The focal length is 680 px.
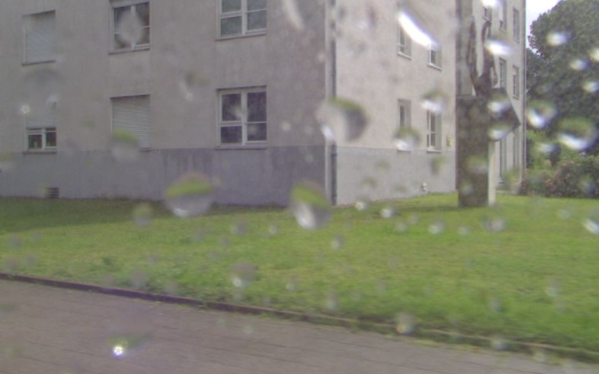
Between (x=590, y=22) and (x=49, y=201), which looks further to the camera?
(x=590, y=22)

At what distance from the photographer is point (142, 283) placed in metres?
7.15

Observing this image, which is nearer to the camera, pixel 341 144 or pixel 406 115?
pixel 341 144

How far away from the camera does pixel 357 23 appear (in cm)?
1755

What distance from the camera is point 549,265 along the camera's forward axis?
8320mm

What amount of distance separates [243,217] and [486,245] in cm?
529

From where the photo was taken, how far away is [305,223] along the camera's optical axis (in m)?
12.8

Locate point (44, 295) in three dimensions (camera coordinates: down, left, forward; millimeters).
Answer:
(1109, 2693, 7053)

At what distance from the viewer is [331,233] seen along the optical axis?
11506mm

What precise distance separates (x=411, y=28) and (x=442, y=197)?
5040 mm

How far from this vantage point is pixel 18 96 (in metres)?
21.2

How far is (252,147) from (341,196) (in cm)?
250

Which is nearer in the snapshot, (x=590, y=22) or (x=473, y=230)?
(x=473, y=230)

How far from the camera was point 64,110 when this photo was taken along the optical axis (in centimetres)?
2016

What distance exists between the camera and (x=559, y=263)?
27.7 feet

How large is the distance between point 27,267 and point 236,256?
2.55 meters

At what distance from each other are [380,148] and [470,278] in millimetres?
11574

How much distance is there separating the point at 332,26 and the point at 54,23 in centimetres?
938

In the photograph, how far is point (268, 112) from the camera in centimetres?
1672

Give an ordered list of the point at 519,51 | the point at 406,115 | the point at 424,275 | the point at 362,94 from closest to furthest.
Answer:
the point at 424,275 → the point at 362,94 → the point at 406,115 → the point at 519,51

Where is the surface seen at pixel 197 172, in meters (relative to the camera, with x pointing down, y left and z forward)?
(-0.38, 2.69, 17.77)

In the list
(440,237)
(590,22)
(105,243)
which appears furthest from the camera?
(590,22)

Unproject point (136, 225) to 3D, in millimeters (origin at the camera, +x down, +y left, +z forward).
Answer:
(690, 3012, 12411)
